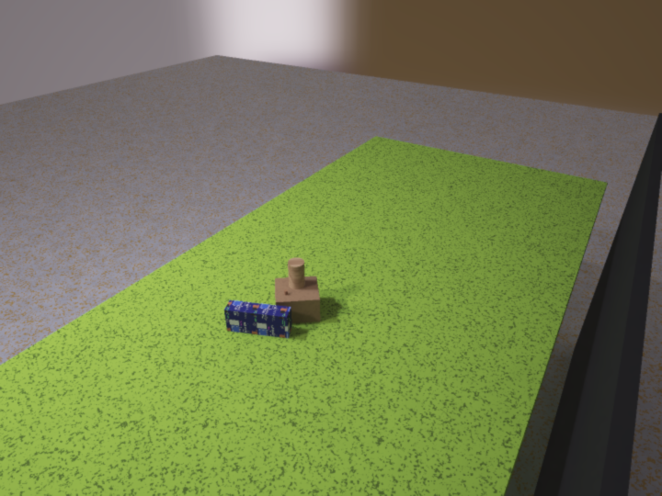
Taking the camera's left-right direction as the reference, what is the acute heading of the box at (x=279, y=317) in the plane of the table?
10 deg
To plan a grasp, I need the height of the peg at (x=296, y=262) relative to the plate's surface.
5.2 cm
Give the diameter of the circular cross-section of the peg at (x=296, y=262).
3.1 cm
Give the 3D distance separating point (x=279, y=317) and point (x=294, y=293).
6.7 cm
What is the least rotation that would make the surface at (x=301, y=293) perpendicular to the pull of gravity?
2 deg
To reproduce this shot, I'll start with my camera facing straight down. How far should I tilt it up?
58 deg
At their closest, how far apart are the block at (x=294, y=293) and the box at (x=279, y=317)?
0.5 cm
